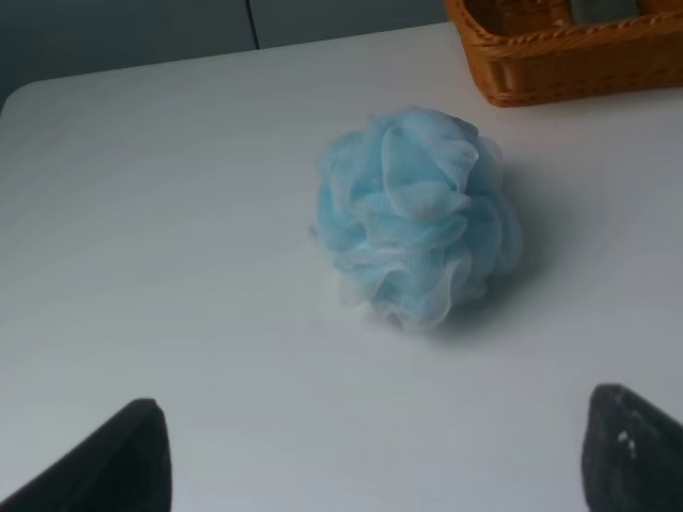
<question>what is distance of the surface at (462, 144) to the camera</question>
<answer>16.0 inches</answer>
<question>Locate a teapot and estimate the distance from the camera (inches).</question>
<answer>teapot not visible</answer>
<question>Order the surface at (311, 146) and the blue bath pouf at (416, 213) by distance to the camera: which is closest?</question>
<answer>the blue bath pouf at (416, 213)</answer>
